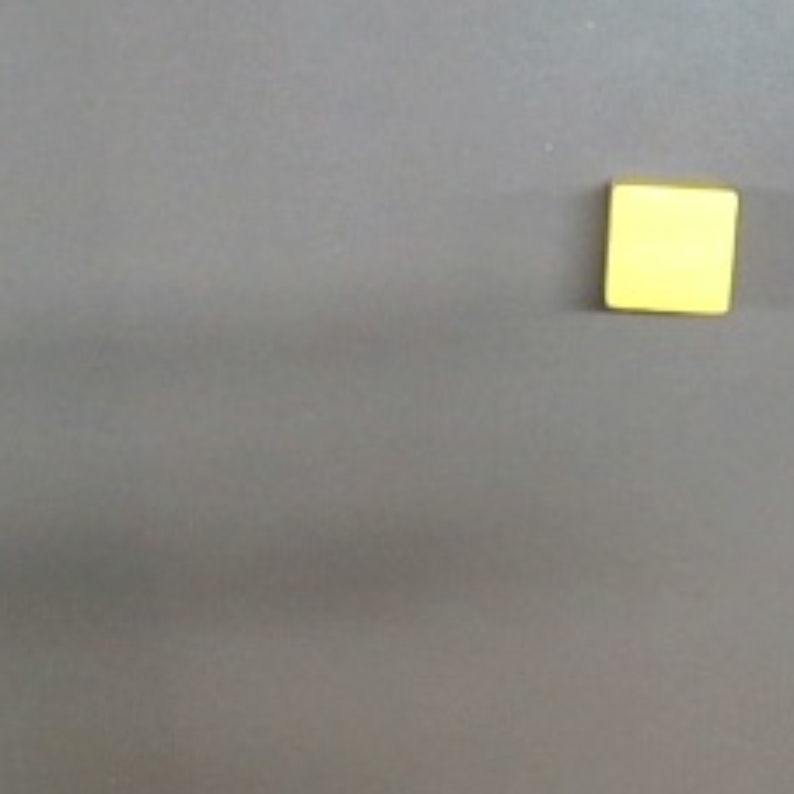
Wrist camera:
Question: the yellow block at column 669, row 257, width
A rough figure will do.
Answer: roughly 5cm

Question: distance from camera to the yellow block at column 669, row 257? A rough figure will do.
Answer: roughly 55cm

